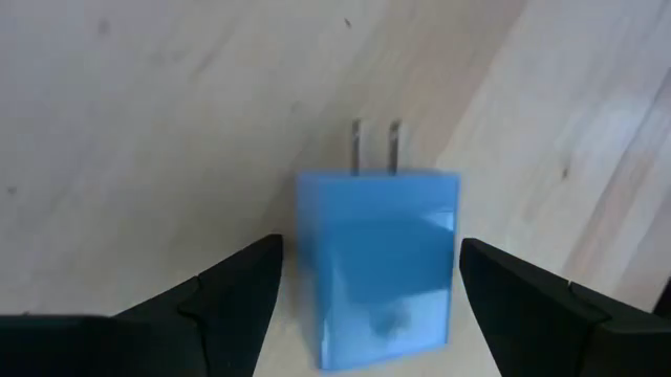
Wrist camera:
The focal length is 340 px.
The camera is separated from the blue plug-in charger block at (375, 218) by 9 centimetres.
